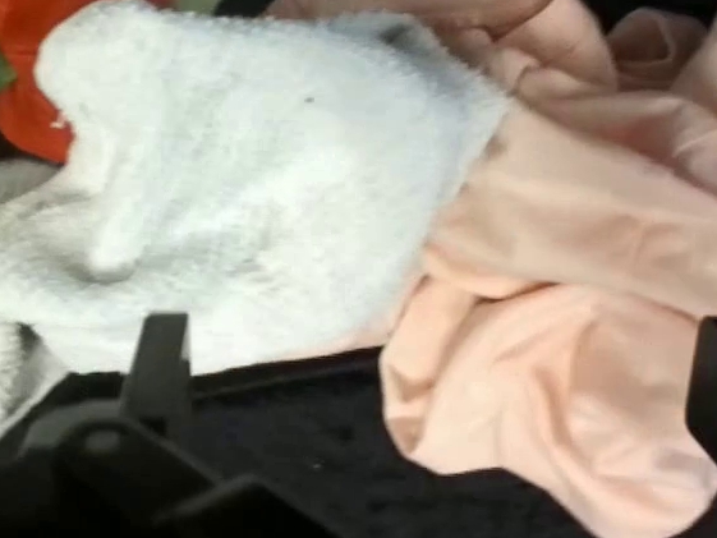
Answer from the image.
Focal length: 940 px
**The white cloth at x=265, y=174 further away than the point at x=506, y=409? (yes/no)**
No

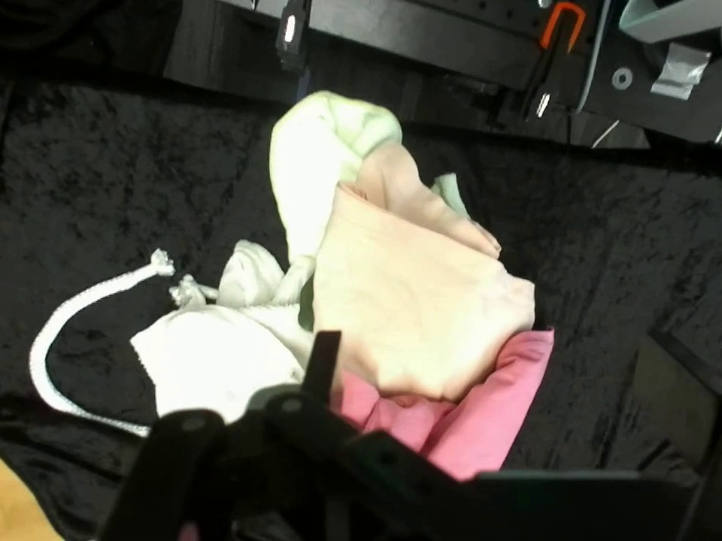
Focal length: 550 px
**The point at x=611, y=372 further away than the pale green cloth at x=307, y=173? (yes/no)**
Yes

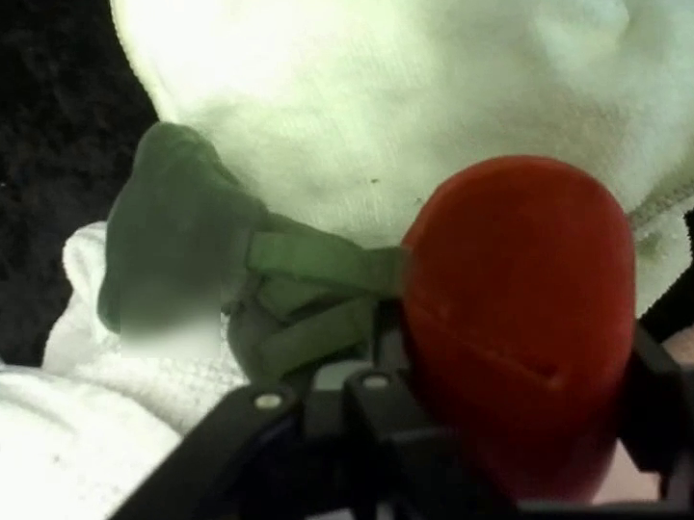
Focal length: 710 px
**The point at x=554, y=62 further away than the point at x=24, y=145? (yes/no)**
No

